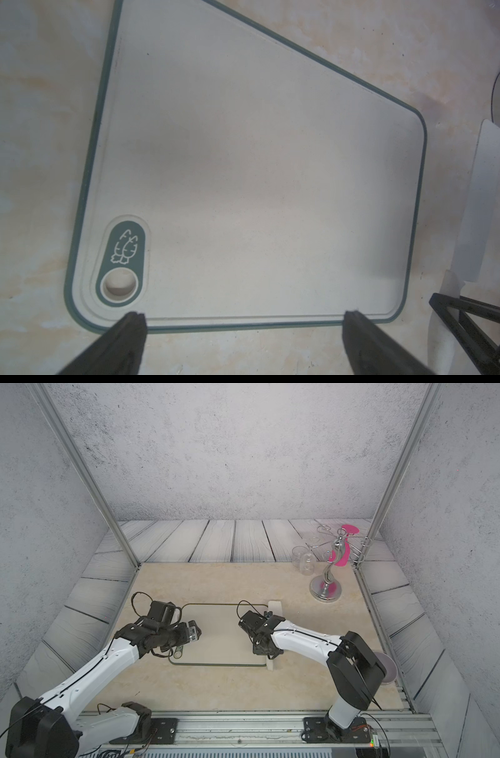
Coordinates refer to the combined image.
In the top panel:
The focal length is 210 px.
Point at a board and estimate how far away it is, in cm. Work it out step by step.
Position in the image: (255, 179)
Opposite edges: (230, 329), (271, 32)
Size in the image = sqrt((271 - 230)^2 + (329 - 32)^2) = 300 px
Real size: about 28.8 cm
Distance = focal length * real size / size in the image = 210 * 28.8 / 300 = 20.2 cm
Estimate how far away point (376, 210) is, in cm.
28.1
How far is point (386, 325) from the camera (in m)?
0.295
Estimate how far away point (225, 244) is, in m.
0.204
